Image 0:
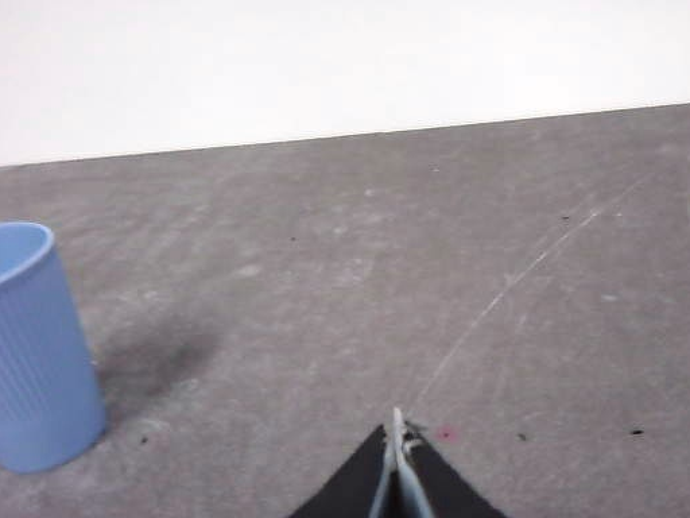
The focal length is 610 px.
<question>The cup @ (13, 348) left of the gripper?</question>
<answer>Yes</answer>
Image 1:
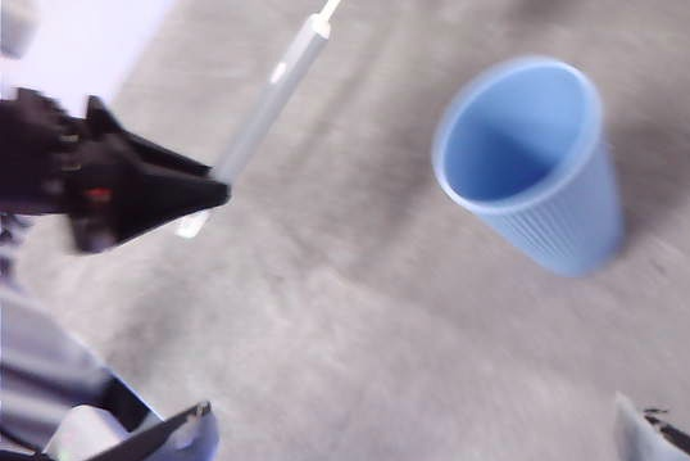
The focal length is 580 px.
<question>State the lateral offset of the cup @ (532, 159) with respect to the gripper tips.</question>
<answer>Right by 6.7 centimetres</answer>
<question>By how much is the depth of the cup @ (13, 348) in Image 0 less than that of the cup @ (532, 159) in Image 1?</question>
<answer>7.6 centimetres</answer>
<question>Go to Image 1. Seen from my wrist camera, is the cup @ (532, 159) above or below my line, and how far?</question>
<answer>Up by 2.9 centimetres</answer>
